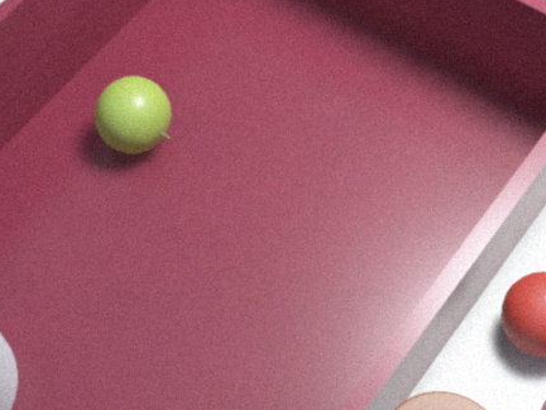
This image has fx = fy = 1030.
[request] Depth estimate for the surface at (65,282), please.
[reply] Approximately 78.6cm
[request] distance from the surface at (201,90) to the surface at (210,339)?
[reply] Approximately 22.5cm
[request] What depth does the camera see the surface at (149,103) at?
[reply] Approximately 79.6cm
